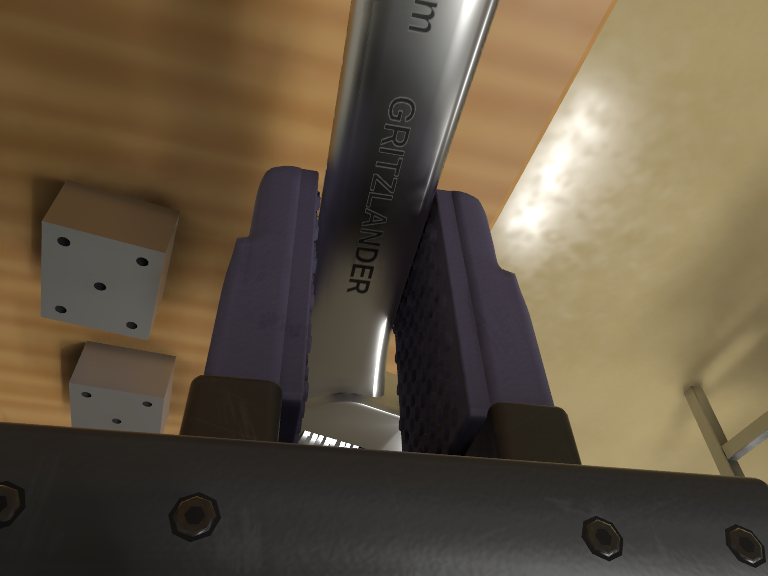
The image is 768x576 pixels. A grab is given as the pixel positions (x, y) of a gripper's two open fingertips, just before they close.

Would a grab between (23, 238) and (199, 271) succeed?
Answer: Yes

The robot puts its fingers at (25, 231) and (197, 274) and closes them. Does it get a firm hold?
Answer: Yes

